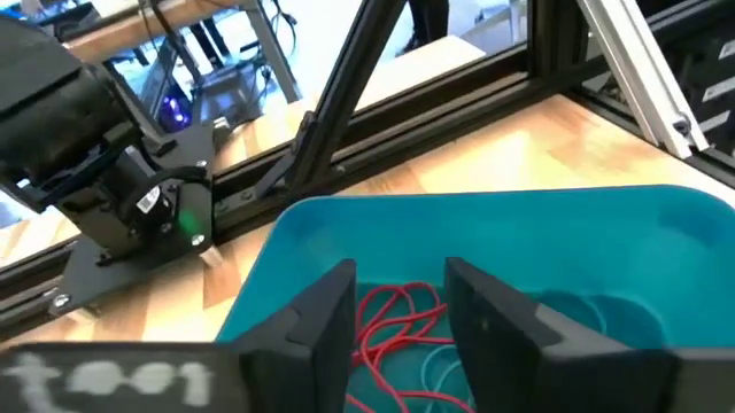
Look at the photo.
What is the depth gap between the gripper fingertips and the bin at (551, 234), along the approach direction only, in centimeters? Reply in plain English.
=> To be level with the bin at (551, 234), the gripper must still advance 5.6 centimeters.
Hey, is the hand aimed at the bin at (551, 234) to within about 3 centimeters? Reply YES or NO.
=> NO
